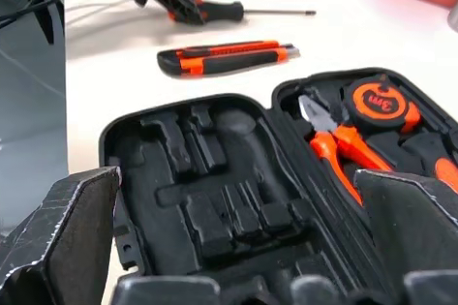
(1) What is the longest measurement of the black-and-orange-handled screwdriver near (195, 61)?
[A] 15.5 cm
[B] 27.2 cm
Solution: A
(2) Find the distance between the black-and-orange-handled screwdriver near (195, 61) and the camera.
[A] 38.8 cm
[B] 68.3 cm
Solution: A
